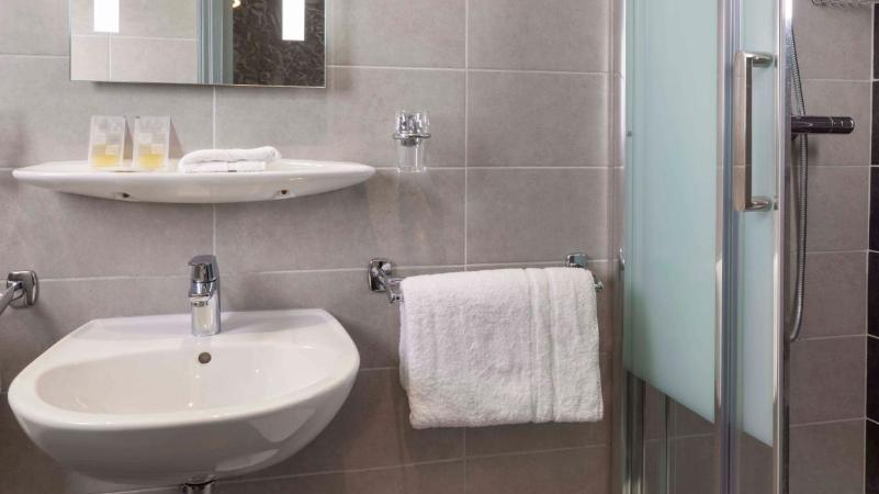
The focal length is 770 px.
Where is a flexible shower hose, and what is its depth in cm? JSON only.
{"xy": [799, 188], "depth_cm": 149.2}
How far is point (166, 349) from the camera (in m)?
1.099
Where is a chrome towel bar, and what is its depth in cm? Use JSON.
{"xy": [394, 282], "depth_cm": 121.6}
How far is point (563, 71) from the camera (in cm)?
133.0
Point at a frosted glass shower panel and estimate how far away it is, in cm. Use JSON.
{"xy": [674, 130], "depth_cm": 113.1}
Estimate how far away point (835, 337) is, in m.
1.519
